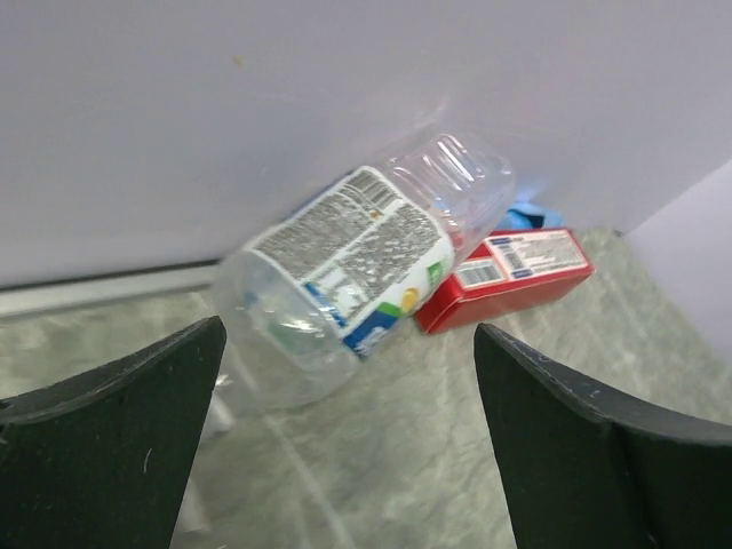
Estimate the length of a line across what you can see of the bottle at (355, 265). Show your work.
Actual span ≈ 6.1 cm
Edges: (310, 200), (395, 322)
Apparent span = √((395 - 310)² + (322 - 200)²) = 149 px
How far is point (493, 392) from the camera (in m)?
0.125
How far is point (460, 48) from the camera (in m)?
0.195
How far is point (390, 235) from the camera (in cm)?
18.1
